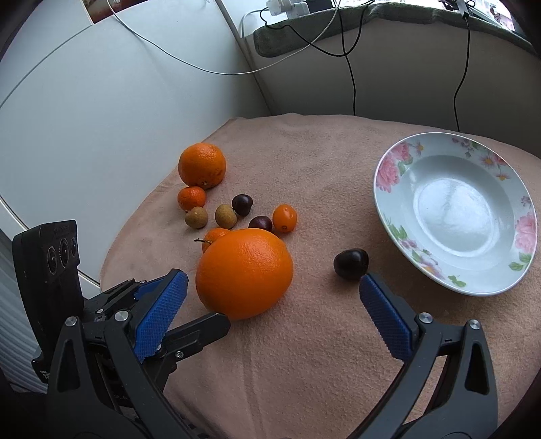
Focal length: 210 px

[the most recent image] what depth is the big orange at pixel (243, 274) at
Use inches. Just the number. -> 5.0
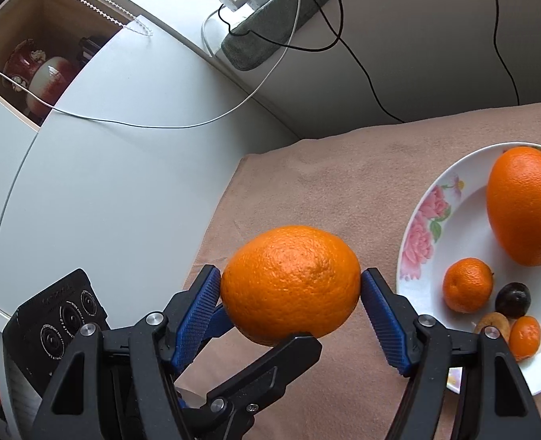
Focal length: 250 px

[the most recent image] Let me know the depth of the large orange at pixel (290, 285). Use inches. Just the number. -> 3.7
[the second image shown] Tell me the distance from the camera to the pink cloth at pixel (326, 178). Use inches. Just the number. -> 11.7
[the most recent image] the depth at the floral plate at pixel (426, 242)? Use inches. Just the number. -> 6.0
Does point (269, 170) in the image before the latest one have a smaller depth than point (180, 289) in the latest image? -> yes
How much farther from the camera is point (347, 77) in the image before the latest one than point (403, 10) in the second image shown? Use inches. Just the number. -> 6.2
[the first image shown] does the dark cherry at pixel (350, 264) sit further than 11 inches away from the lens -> no
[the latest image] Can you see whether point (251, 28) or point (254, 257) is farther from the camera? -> point (251, 28)
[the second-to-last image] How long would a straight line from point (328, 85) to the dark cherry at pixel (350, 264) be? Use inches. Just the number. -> 16.5
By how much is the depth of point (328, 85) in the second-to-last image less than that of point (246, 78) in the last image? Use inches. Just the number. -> 2.5
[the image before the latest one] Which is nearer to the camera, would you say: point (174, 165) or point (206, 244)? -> point (206, 244)
